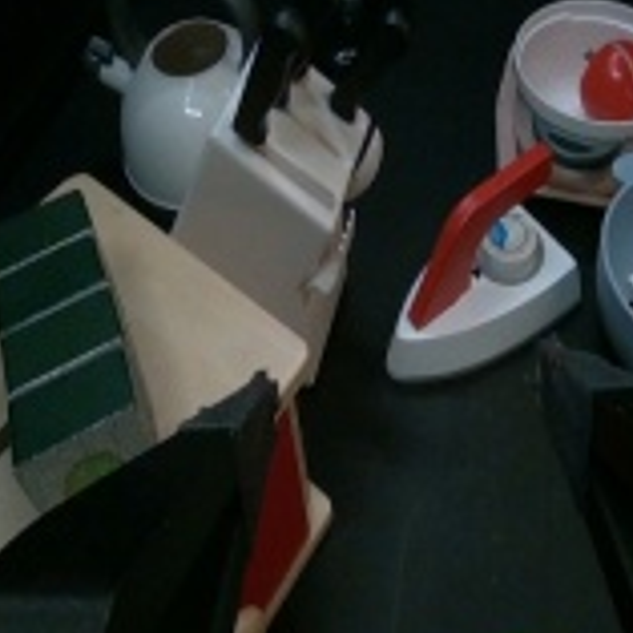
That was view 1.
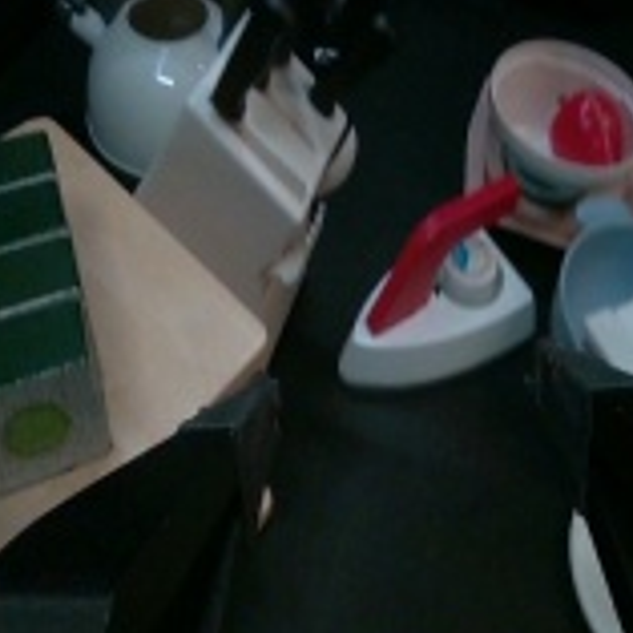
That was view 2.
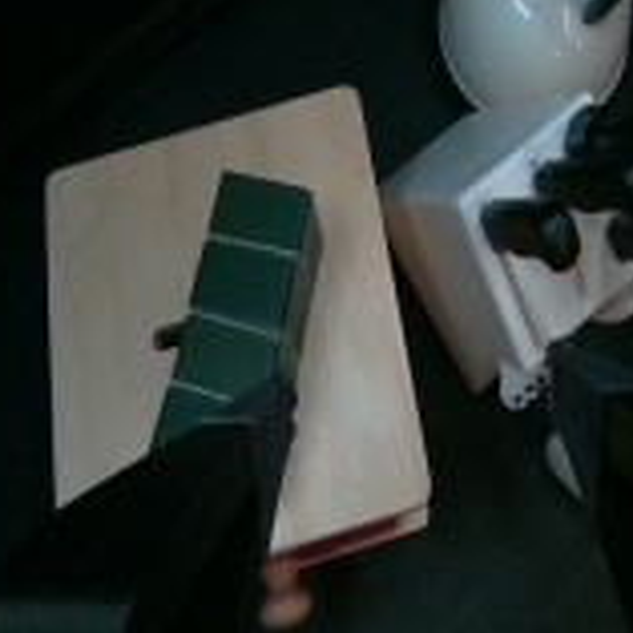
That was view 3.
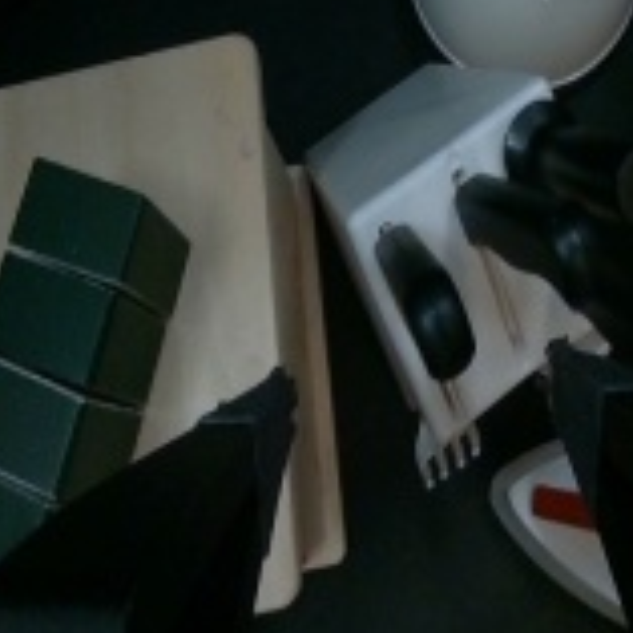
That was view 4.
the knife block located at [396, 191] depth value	18.5 cm.
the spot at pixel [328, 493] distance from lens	29.9 cm.
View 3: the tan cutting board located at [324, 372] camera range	26.3 cm.
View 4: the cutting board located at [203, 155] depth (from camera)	22.5 cm.
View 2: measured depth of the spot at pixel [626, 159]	42.3 cm.
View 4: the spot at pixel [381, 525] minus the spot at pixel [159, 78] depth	6.9 cm.
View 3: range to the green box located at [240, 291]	23.7 cm.
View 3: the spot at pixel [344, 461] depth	25.3 cm.
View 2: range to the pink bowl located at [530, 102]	47.4 cm.
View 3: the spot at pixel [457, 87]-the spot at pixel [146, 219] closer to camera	The spot at pixel [146, 219].
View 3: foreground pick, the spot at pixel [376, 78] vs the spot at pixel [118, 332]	The spot at pixel [118, 332].
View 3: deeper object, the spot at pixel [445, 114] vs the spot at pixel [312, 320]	The spot at pixel [445, 114].
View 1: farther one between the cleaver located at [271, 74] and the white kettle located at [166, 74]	The white kettle.
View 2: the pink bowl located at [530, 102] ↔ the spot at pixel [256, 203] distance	27.7 cm.
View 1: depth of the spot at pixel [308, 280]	31.6 cm.
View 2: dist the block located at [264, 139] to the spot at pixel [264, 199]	2.0 cm.
